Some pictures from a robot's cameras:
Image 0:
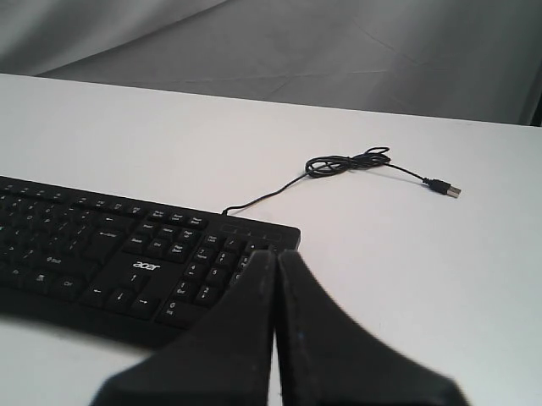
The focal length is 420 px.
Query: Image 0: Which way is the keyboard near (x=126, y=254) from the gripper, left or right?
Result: left
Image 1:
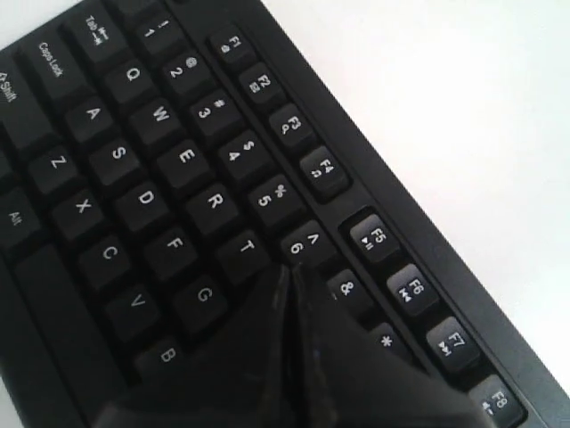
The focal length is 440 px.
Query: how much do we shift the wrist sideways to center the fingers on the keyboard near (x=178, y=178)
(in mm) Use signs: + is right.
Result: -37
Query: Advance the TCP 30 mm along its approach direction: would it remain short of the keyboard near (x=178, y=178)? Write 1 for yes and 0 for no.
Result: 1
